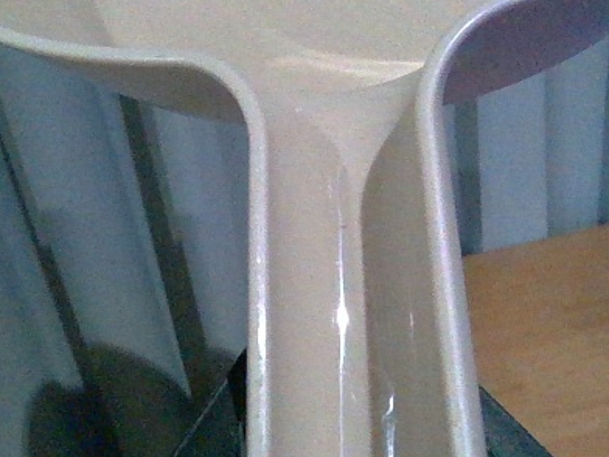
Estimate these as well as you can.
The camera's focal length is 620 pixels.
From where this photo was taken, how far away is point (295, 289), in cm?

8.7

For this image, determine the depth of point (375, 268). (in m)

0.095

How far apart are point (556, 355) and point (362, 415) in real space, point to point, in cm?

56.3

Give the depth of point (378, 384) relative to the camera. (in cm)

8.8

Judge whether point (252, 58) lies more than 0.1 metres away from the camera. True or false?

true

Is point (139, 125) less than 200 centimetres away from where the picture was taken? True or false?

true

